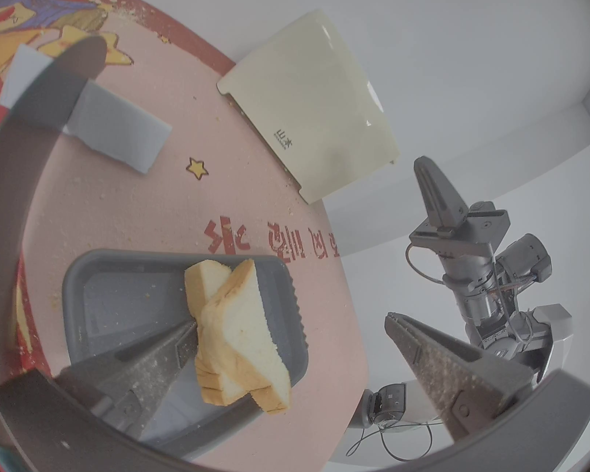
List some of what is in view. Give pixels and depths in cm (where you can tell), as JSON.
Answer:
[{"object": "pale flat rectangle", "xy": [97, 116]}, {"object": "cream toaster", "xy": [312, 105], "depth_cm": 19.9}, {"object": "dark grey tray", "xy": [116, 295]}]

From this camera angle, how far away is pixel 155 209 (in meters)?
0.114

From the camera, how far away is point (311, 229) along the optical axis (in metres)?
0.346

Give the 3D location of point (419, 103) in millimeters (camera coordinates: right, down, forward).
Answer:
(384, -398, 435)

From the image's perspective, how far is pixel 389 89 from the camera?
1.249ft

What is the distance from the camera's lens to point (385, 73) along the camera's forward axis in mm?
334

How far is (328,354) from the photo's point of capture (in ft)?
0.839

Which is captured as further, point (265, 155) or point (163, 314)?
point (265, 155)

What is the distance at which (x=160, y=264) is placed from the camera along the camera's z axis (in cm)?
9.8

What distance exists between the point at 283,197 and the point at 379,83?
393 mm

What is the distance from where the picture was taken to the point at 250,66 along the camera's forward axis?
17.4 centimetres

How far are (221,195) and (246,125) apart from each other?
0.500ft

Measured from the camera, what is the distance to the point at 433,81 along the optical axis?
355 mm

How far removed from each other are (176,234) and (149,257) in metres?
0.034

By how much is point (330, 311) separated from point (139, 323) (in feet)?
0.923

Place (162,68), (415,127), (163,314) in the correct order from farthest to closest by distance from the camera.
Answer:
(415,127) > (162,68) > (163,314)

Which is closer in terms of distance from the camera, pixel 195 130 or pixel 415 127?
pixel 195 130

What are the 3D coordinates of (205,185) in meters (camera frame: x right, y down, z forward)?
(-0.083, -0.047, 0.162)
